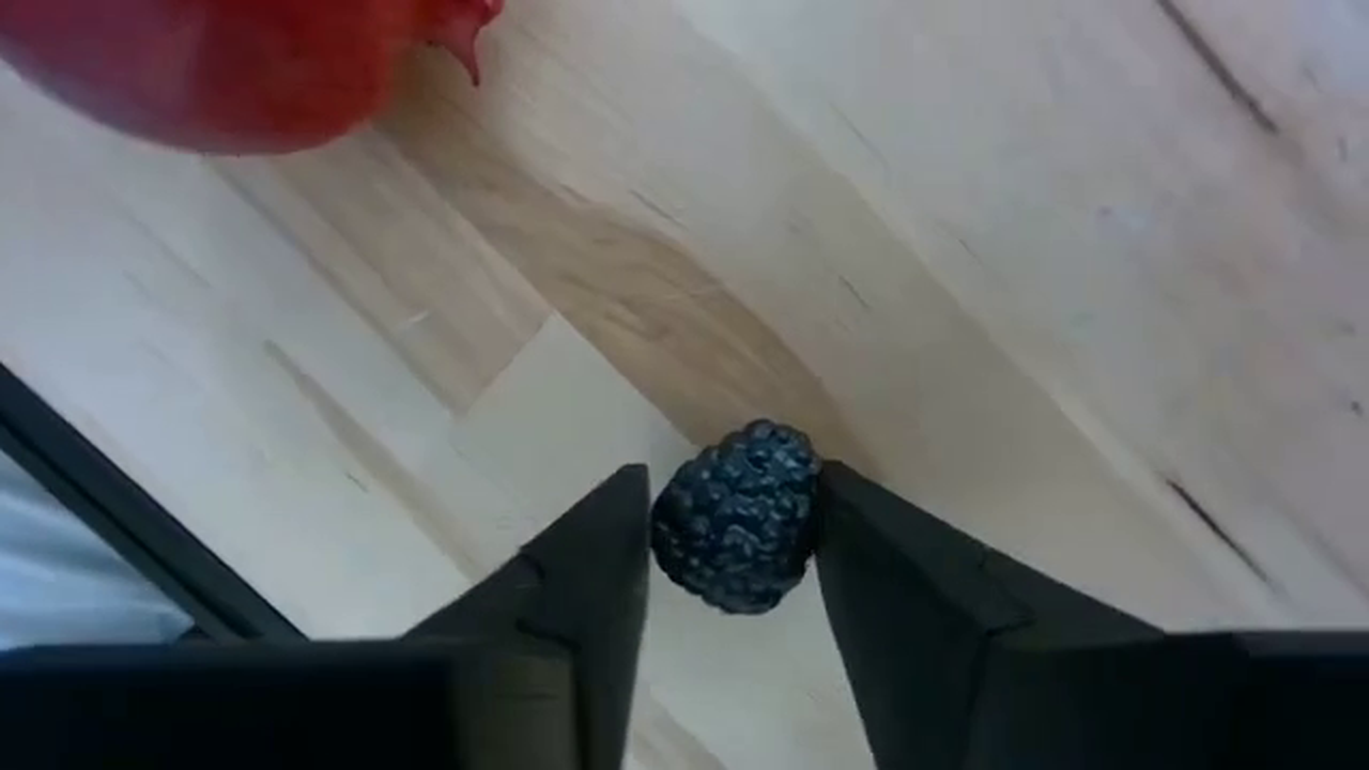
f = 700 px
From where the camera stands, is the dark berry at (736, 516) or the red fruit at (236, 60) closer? The red fruit
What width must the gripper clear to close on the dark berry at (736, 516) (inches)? 0.9 in
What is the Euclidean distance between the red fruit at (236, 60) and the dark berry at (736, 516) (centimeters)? 7.6 cm
